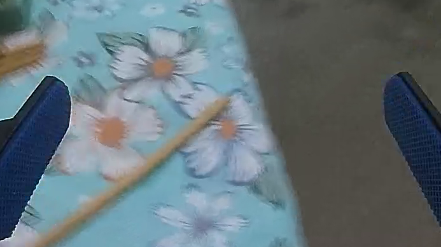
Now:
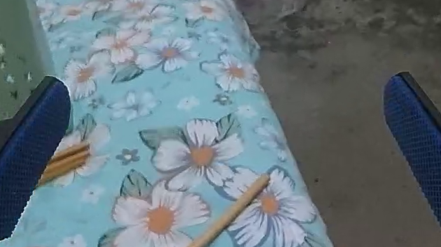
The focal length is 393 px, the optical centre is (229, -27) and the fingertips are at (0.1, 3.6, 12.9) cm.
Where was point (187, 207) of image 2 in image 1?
[140, 120]
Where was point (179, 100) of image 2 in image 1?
[144, 5]
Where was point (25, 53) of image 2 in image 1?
out of view
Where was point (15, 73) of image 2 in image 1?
out of view
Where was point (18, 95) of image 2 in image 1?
out of view
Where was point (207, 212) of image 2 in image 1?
[161, 129]
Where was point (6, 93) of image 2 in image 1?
out of view
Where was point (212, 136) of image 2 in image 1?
[175, 47]
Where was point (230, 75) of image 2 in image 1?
out of view
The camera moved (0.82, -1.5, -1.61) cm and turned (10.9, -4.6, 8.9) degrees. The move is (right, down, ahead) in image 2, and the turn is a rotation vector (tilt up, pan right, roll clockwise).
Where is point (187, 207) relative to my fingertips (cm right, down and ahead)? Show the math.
Same point in image 1: (140, 120)
Lens distortion: too large to triangulate
Estimated depth ≈ 22.4 cm
Right of the camera ≈ -2.8 cm
Down from the camera ≈ 15.4 cm
Offset = (right, down, depth) − fingertips = (-2.8, 15.4, 22.4) − (0.1, 3.6, 12.9) = (-2.9, 11.8, 9.5) cm
Would the fingertips close on that exact spot? no
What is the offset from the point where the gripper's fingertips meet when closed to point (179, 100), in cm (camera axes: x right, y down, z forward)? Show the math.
Same point in image 1: (144, 5)
Lens distortion: small
With the camera's turn undone = (144, 5) rotated by (-10.9, 4.6, -8.9) degrees = (186, 92)
Parallax in y = 92 − 100 = -8 px, too small to triangulate
Estimated depth ≈ 32.8 cm
Right of the camera ≈ -4.4 cm
Down from the camera ≈ 11.0 cm
Offset = (right, down, depth) − fingertips = (-4.4, 11.0, 32.8) − (0.1, 3.6, 12.9) = (-4.5, 7.4, 19.9) cm
Would the fingertips close on that exact spot? no
